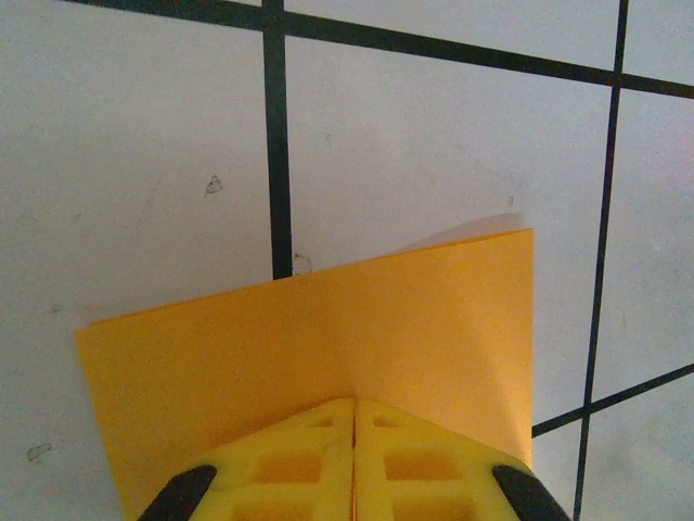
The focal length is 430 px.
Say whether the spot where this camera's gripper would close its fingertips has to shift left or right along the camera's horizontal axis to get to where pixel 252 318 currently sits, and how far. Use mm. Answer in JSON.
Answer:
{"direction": "left", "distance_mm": 19}

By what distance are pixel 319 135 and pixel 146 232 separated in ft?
0.116

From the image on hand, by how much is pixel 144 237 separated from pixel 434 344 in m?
0.066

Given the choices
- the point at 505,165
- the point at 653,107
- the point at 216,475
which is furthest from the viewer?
the point at 653,107

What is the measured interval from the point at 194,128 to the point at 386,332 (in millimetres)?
55

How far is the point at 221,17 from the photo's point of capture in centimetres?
7.0

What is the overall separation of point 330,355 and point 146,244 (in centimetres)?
4.1

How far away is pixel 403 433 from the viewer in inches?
2.91

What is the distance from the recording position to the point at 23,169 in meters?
0.061

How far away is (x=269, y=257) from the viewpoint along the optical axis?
3.15 inches

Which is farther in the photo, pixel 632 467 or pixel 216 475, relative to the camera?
pixel 632 467

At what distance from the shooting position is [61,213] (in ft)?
0.209

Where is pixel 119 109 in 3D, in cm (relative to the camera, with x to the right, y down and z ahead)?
(-3.5, -2.4, 6.5)

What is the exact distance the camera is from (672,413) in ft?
0.538

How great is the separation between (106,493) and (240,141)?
65 millimetres

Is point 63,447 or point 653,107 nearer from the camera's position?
point 63,447

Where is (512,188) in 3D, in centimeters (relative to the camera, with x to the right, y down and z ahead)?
(4.2, -1.9, 10.6)

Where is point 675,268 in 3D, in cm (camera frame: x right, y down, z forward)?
(11.6, 0.2, 14.9)

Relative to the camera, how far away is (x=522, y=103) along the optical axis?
10.4 cm

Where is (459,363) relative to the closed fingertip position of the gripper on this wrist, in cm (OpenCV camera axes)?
(2.6, -1.0, 1.1)

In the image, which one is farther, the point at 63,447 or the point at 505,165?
the point at 505,165

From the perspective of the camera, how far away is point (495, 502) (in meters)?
0.056

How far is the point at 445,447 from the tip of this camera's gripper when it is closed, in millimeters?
28

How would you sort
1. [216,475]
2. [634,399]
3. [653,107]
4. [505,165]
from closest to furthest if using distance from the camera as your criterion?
[216,475], [505,165], [653,107], [634,399]

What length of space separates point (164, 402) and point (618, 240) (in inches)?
5.20

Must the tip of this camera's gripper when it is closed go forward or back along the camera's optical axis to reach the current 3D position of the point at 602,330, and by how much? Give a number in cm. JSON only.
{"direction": "forward", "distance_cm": 4.0}

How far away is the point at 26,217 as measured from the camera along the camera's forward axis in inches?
2.44
